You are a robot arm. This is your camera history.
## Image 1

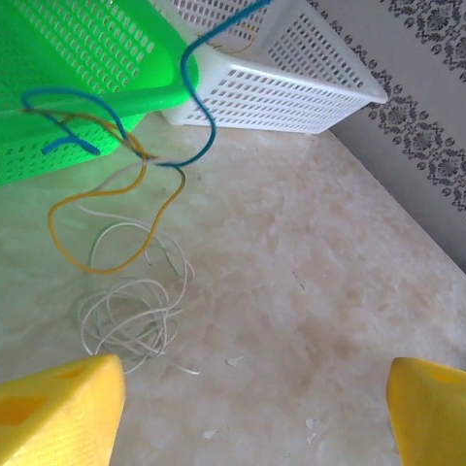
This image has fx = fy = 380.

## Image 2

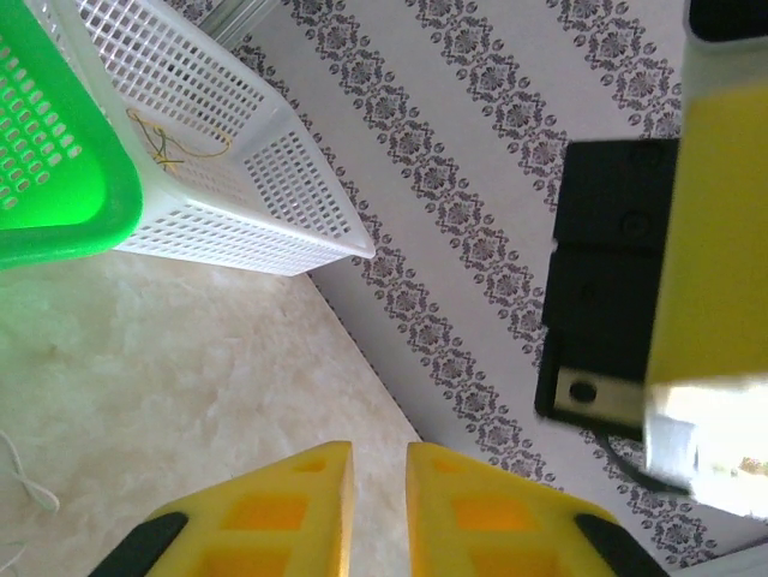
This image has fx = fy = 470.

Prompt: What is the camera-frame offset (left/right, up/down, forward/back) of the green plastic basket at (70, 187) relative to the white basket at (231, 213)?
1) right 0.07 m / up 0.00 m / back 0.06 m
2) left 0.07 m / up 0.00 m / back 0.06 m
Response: 2

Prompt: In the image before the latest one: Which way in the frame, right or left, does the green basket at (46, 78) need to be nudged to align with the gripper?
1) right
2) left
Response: 1

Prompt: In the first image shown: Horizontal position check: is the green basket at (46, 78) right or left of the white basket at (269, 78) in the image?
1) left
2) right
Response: 1

